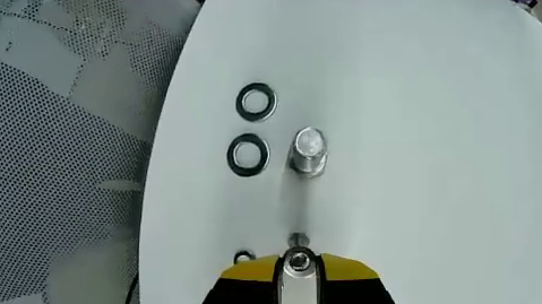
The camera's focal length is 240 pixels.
> Would you say the small washer near column 256, row 87 is wider than 1.9 cm? Return a boolean.
true
